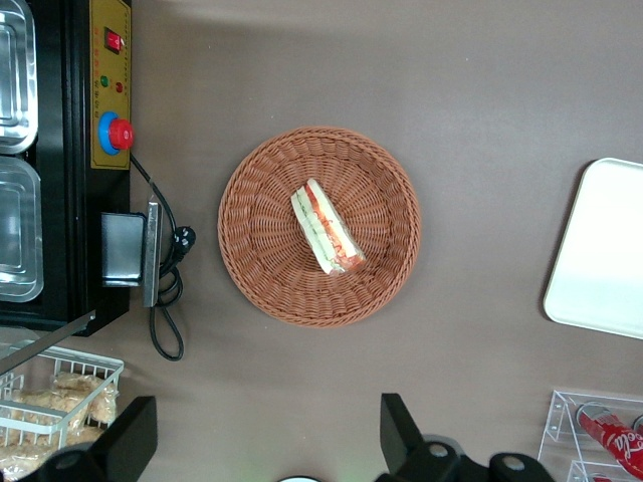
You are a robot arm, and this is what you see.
Before the grasp: does the basket located at [251, 261] fit within a 12 cm grip aperture? True or false?

false

distance from camera to the sandwich located at [327, 229]?

around 51.6 cm

The basket located at [251, 261] to the sandwich located at [327, 229], how far?

around 15.0 cm

